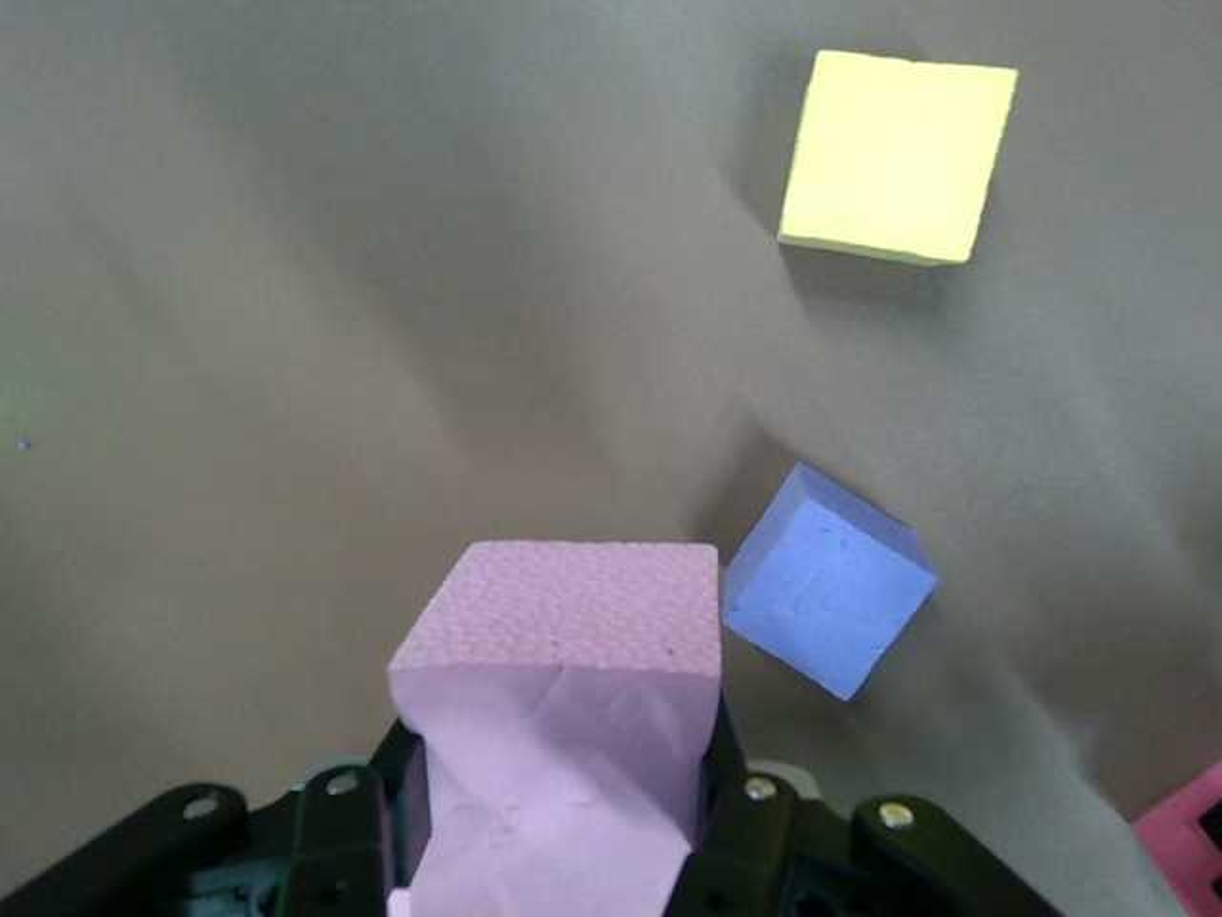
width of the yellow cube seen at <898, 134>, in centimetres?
6.2 cm.
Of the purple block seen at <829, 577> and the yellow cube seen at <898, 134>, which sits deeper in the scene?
The purple block.
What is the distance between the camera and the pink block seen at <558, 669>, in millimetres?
126 mm.
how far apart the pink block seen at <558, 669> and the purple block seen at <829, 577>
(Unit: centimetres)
17.8 cm.
